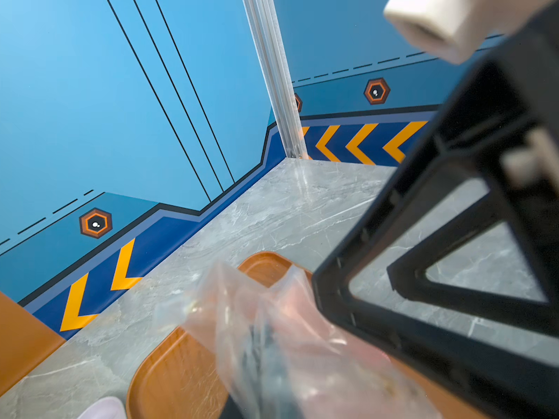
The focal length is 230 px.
depth to pixel <22, 362> (millimeters): 321
farther item, pixel <112, 271> vs pixel <282, 383>: pixel <112, 271>
closer one (pixel <429, 109>, pixel <58, 178>): pixel <58, 178>
d(pixel <429, 109>, pixel <282, 383>) (millimeters): 467
pixel <162, 363> camera depth (millimeters): 261
distance camera to pixel <412, 175> (millimeters): 59
